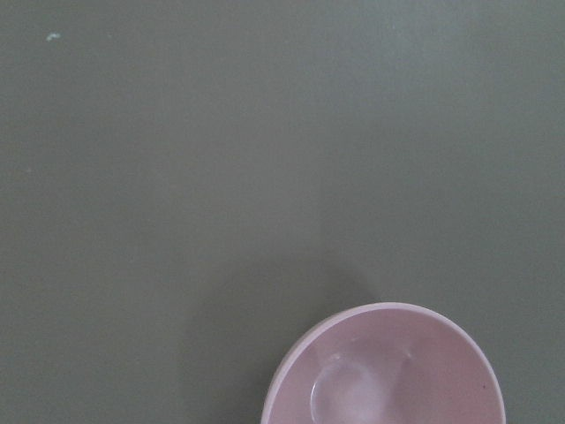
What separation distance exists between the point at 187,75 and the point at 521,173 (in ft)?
0.818

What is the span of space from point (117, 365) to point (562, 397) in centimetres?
30.5

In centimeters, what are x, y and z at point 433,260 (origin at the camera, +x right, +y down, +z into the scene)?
(10.4, 3.2, 28.4)

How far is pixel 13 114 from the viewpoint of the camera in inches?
9.41

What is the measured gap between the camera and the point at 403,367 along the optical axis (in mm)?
266

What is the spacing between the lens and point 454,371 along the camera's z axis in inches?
9.70

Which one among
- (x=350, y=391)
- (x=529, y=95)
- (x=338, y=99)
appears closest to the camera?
(x=350, y=391)

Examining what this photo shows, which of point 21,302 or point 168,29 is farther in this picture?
point 168,29

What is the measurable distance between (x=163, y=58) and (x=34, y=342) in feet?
0.604

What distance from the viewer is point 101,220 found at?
242mm

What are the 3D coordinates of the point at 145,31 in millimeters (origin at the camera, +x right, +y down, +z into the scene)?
(-87, -116, 260)

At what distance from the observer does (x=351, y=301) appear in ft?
0.881

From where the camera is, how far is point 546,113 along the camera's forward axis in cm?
31.7

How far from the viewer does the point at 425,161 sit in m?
0.291

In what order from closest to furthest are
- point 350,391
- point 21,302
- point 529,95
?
point 21,302, point 350,391, point 529,95

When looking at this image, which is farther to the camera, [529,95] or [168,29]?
[529,95]

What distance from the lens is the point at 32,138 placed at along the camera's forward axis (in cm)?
23.9

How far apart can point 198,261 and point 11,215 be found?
108 millimetres

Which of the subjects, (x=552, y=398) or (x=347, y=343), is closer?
(x=347, y=343)

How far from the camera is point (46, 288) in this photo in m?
0.232

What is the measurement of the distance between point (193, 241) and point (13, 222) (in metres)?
0.101

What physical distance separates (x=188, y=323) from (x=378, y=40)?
232 millimetres

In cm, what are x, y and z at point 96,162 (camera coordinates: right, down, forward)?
(-11.1, -3.1, 24.5)
